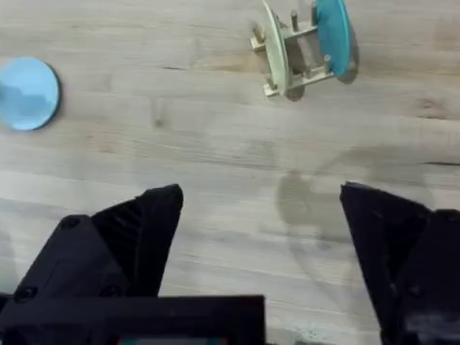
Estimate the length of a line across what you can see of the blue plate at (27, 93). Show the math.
True size ≈ 11.4 cm
Opposite edges: (27, 57), (27, 129)
Size in the image = 129 - 57 = 72 px
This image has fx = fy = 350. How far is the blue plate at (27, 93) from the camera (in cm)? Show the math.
Distance = focal length × true size / size in the image = 350 × 11.4 / 72 = 55.4 cm
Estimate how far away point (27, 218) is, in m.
0.559
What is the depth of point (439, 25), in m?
0.463
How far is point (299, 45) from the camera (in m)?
0.491
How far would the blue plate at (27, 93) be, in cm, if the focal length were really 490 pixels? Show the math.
Distance = focal length × true size / size in the image = 490 × 11.4 / 72 = 77.6 cm
